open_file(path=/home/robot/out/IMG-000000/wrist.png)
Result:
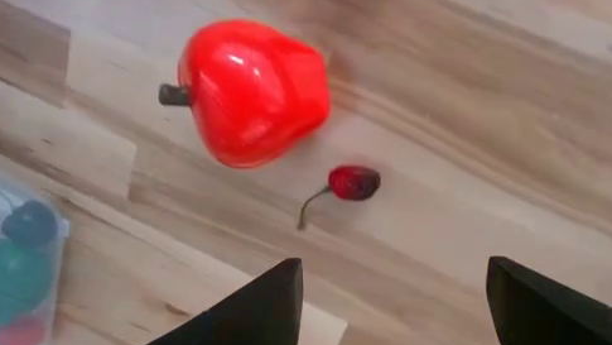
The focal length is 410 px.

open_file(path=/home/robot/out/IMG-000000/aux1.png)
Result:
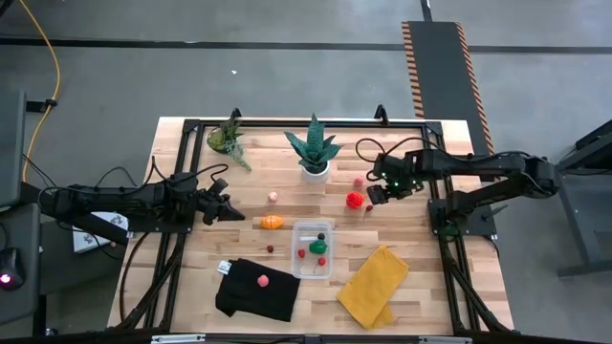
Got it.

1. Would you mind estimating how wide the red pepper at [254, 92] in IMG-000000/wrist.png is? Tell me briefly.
I'd say 5 cm.
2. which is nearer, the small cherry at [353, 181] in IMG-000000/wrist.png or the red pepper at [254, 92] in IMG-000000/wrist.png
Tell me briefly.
The red pepper is the nearer one.
